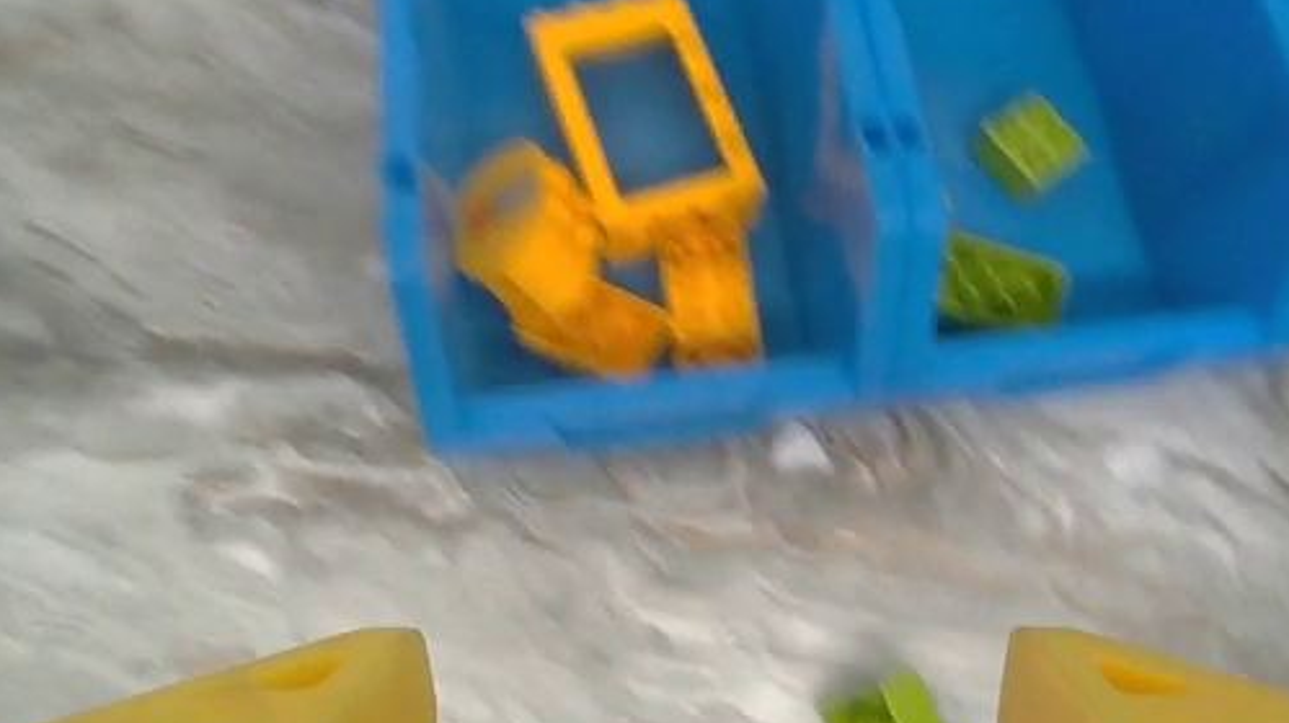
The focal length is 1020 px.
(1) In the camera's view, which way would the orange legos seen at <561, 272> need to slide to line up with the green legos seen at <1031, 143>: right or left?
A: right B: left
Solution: A
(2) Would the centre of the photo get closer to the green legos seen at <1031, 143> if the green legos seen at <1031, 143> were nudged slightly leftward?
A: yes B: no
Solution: A
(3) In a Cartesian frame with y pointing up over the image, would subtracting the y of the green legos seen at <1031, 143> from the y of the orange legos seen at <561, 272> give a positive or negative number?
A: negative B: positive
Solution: A
